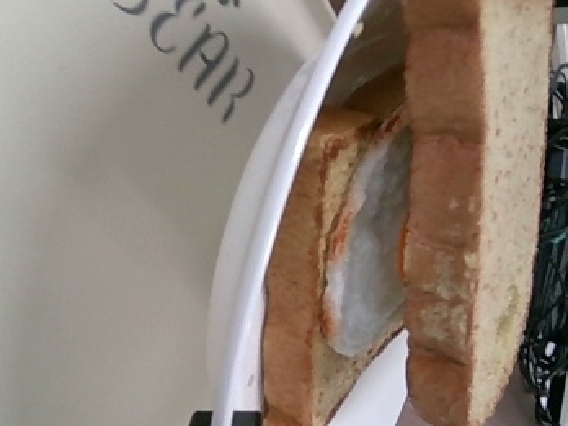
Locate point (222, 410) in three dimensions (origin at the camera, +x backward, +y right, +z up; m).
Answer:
(-0.122, -0.012, -0.038)

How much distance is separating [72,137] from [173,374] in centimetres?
9.9

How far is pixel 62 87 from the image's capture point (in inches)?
7.04

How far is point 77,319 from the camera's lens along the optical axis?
7.50 inches

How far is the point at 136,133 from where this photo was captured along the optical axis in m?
0.206

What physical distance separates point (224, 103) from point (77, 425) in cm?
12.7

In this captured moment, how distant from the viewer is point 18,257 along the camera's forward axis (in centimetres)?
17.0

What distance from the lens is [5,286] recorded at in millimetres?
168

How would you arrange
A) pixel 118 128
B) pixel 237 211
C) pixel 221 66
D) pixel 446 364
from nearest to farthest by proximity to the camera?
pixel 237 211 < pixel 446 364 < pixel 118 128 < pixel 221 66

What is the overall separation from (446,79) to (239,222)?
57 millimetres

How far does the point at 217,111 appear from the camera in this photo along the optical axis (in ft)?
0.799

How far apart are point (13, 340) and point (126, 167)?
0.063 metres

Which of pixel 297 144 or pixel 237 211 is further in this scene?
pixel 237 211

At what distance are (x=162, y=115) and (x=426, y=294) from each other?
10.9 cm

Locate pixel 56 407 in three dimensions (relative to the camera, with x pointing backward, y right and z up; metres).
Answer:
(-0.186, -0.068, -0.058)

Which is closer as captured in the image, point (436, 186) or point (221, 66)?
point (436, 186)

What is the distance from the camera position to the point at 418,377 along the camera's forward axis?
0.175 metres

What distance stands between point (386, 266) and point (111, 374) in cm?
9.6

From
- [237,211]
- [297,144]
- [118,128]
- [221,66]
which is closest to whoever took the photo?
[297,144]

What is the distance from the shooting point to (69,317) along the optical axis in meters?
0.188

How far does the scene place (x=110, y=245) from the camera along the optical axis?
20.0cm

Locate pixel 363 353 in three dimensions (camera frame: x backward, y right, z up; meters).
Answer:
(-0.204, 0.025, -0.045)
